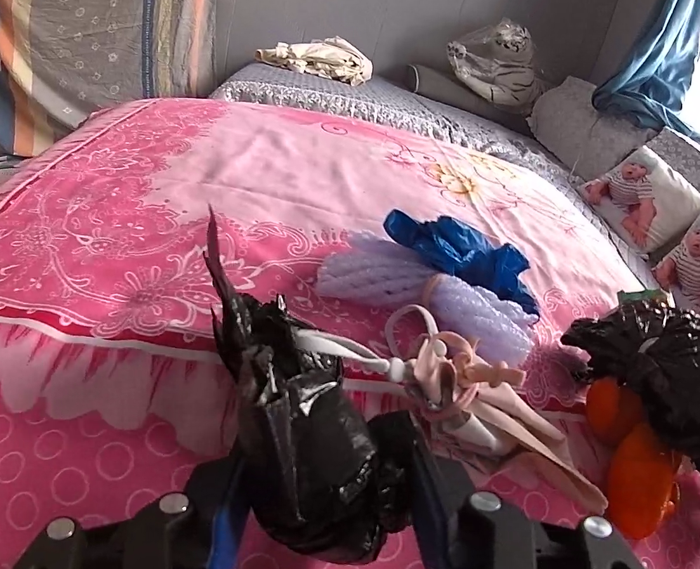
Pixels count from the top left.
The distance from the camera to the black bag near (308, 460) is 0.085 meters.
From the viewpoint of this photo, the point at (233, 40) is 1.766 meters away.
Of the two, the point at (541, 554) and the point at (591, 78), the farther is the point at (591, 78).
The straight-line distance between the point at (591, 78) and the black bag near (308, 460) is 2.755 meters.
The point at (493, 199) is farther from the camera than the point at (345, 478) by 0.336 meters.
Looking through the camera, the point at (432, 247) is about 0.214 meters away.
